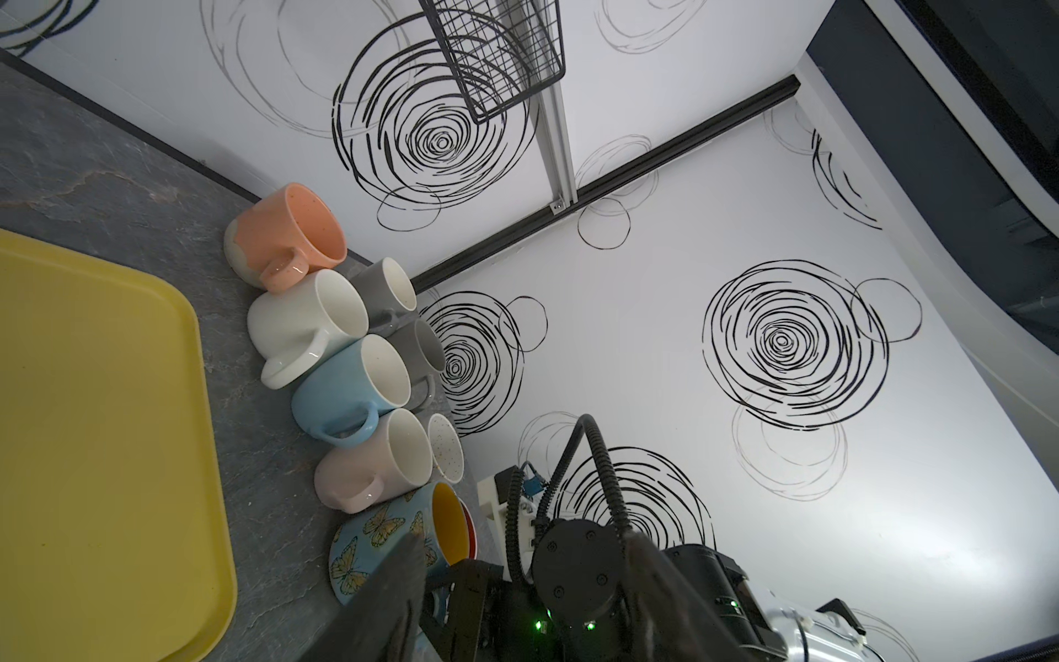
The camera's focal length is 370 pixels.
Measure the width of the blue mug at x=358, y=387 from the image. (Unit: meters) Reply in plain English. The blue mug at x=358, y=387 is approximately 0.081 meters in width.
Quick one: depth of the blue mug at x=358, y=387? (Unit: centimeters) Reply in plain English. The blue mug at x=358, y=387 has a depth from the camera of 36.7 centimeters.
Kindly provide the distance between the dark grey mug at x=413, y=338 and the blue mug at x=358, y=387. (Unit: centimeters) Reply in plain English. The actual distance between the dark grey mug at x=413, y=338 and the blue mug at x=358, y=387 is close to 13.4 centimeters.
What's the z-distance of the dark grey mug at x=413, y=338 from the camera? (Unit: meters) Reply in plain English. Along the camera's viewing axis, the dark grey mug at x=413, y=338 is 0.492 meters out.
